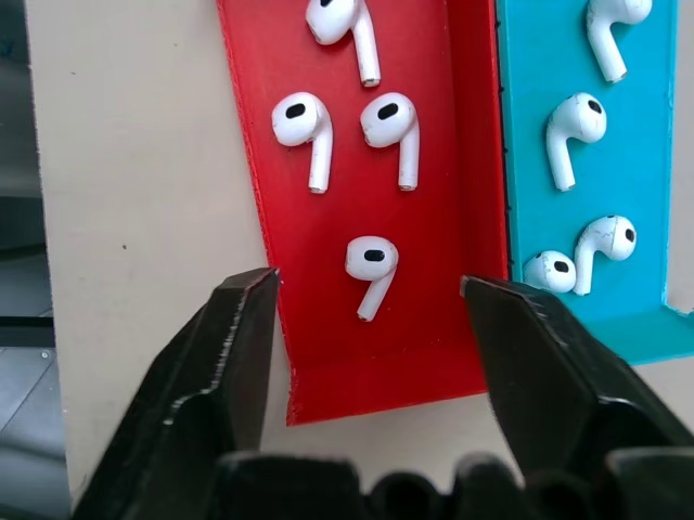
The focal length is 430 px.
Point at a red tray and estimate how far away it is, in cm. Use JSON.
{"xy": [413, 356], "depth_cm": 15.2}
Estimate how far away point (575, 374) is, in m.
0.063
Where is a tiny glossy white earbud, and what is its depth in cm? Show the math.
Pixel: (372, 255)
Opposite edges: (372, 236), (372, 320)
Size in pixels = 320 − 236 = 84 px
Real size ≈ 2.9 cm
Distance = focal length × real size / size in pixels = 430 × 2.9 / 84 = 14.8 cm
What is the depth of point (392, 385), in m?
0.140
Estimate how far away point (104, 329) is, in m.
0.153
